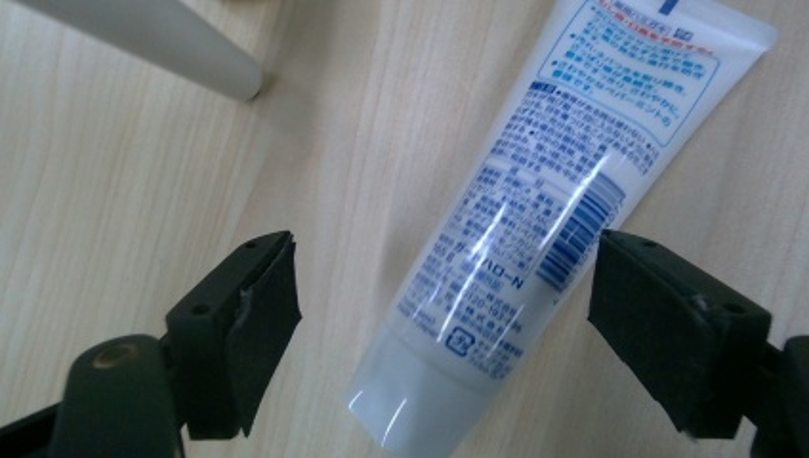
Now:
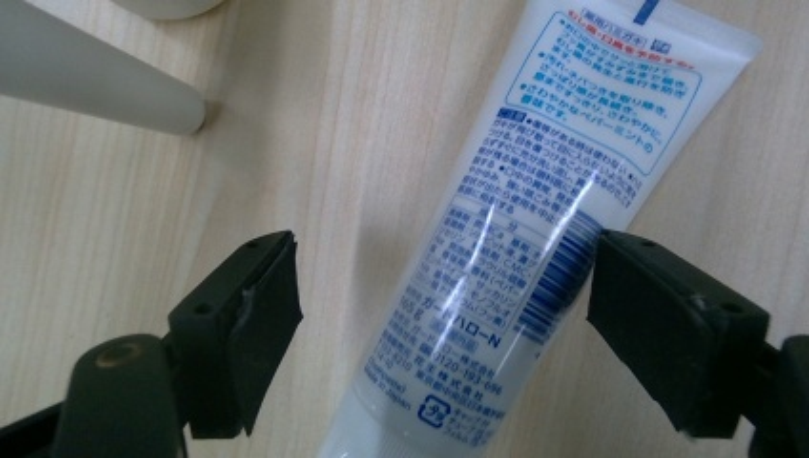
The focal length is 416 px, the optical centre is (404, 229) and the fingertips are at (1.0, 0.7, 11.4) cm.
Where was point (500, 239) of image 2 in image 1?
[527, 194]
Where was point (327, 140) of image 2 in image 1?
[370, 111]
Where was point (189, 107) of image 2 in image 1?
[247, 74]
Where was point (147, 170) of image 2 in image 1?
[205, 132]
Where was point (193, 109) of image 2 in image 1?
[250, 76]
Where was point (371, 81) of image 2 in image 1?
[413, 59]
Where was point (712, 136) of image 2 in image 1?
[728, 120]
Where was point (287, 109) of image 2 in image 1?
[335, 81]
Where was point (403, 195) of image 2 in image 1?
[437, 163]
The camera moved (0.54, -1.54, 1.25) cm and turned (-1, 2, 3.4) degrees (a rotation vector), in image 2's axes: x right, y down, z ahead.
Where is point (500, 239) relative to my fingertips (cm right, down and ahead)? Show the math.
In image 1: (527, 194)
Lens distortion: small
Without the rotation = (527, 194) rotated by (1, -2, -3.4) degrees = (509, 180)
Disparity in y = 180 − 239 = -59 px
Pixels from centre = 180 − 229 = -49 px
Depth = (focal length × move down − pixels from centre × move ahead) ÷ disparity = (416 × (-1.54) − (-49) × 1.25) ÷ (-59) = (-640.64 − (-61.25)) ÷ (-59) = -579.39 ÷ (-59) = 9.8 cm
Right of the camera = (x − centre x) × depth ÷ focal length = (500 − 404) × 9.8 ÷ 416 = 2.3 cm
Down from the camera = (y − centre y) × depth ÷ focal length = (239 − 229) × 9.8 ÷ 416 = 0.2 cm
Offset = (right, down, depth) − fingertips = (2.3, 0.2, 9.8) − (1.0, 0.7, 11.4) = (1.3, -0.5, -1.6) cm
Between the fingers? yes
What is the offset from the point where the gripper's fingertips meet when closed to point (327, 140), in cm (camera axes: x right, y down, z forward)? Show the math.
In image 1: (370, 111)
Lens distortion: small
Without the rotation = (370, 111) rotated by (1, -2, -3.4) degrees = (348, 105)
Disparity in y = 105 − 140 = -35 px
Pixels from centre = 105 − 229 = -124 px
Depth = (focal length × move down − pixels from centre × move ahead) ÷ disparity = (416 × (-1.54) − (-124) × 1.25) ÷ (-35) = (-640.64 − (-155)) ÷ (-35) = -485.64 ÷ (-35) = 13.9 cm
Right of the camera = (x − centre x) × depth ÷ focal length = (327 − 404) × 13.9 ÷ 416 = -2.6 cm
Down from the camera = (y − centre y) × depth ÷ focal length = (140 − 229) × 13.9 ÷ 416 = -3.0 cm
Offset = (right, down, depth) − fingertips = (-2.6, -3.0, 13.9) − (1.0, 0.7, 11.4) = (-3.6, -3.7, 2.5) cm
Between the fingers? no
